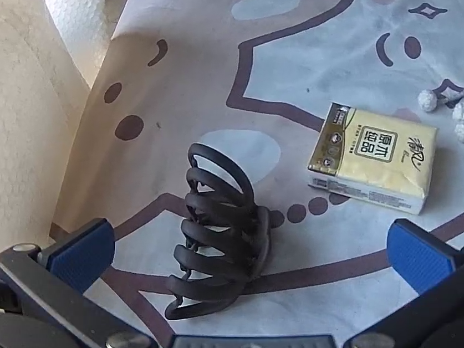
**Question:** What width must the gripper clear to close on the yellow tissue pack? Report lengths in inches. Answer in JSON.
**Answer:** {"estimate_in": 2.8}

